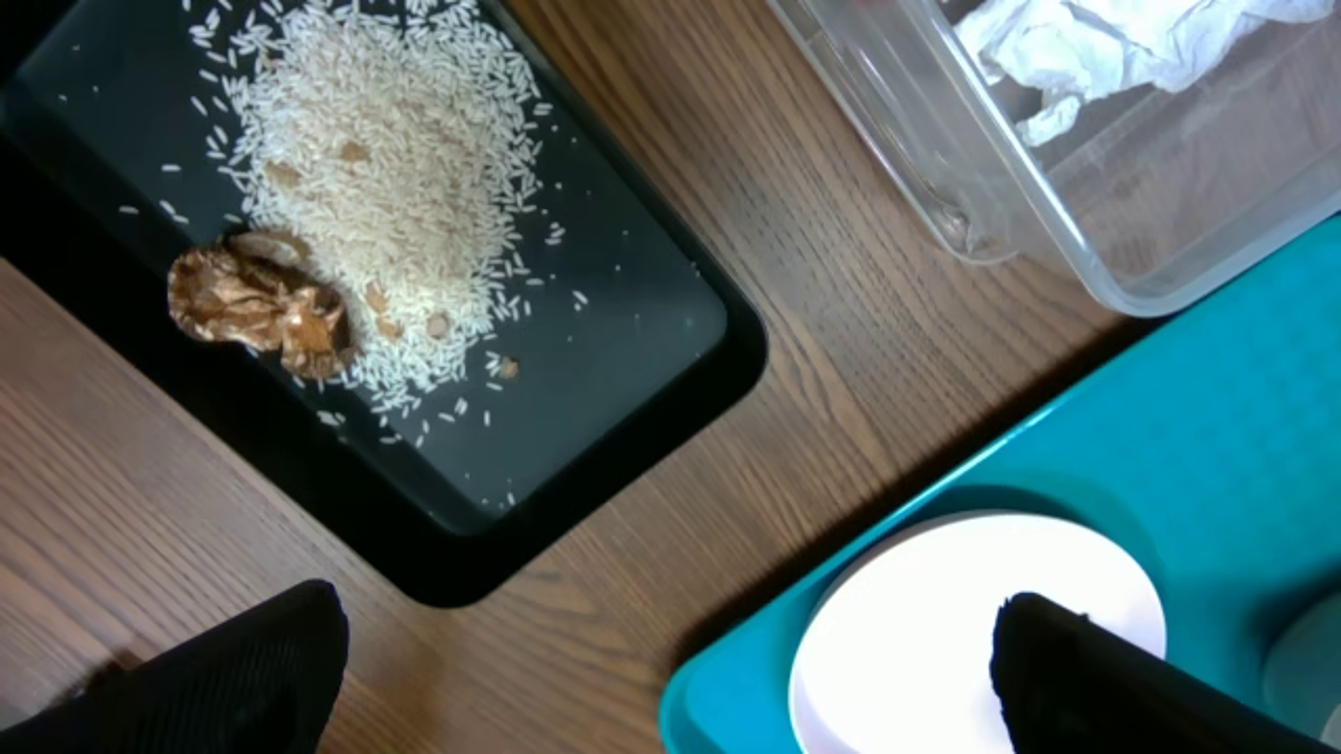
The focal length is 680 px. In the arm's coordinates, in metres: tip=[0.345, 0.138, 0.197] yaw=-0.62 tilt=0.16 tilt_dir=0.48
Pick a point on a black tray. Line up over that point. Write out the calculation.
Black tray: pixel (640, 365)
Going straight down, the gripper lands at: (638, 311)
Error right in the picture ≈ 0.000 m
Error up in the picture ≈ -0.024 m
Picture right, in the arm's axes = (cos(yaw), sin(yaw)) = (cos(-0.62), sin(-0.62)) = (0.814, -0.581)
Picture up, in the arm's axes = (-sin(yaw), cos(yaw)) = (0.581, 0.814)
Move = error right * picture right + error up * picture up = 0.000 * (0.814, -0.581) + (-0.024) * (0.581, 0.814) = (-0.014, -0.020) m
Goal = tip + move = (0.345, 0.138) + (-0.014, -0.020) = (0.331, 0.118) m
Distance to move = sqrt((-0.014)^2 + (-0.020)^2) = 0.024 m
Already lined up (within 0.02 m)? 0.024 >= 0.02, so no
